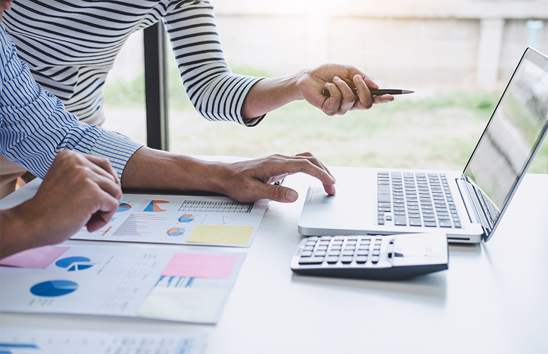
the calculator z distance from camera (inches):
30.1
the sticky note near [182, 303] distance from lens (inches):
27.7
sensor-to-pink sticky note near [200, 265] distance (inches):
30.4
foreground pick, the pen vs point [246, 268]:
point [246, 268]
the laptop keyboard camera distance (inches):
36.5
